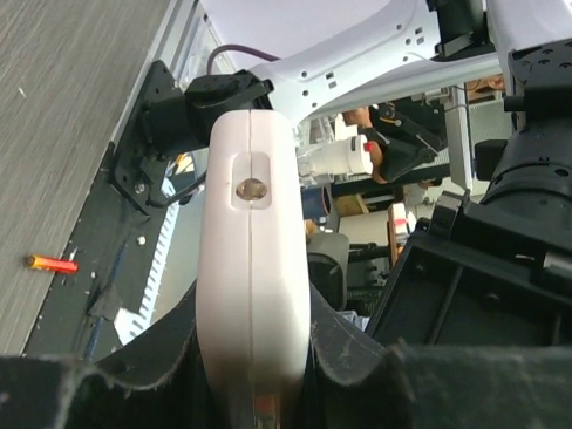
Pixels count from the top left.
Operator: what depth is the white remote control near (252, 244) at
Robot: 67 mm
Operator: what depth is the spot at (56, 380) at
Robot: 32 mm
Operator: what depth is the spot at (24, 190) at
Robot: 342 mm
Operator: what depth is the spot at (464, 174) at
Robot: 1037 mm
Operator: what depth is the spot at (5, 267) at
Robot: 316 mm
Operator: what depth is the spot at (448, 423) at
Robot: 30 mm
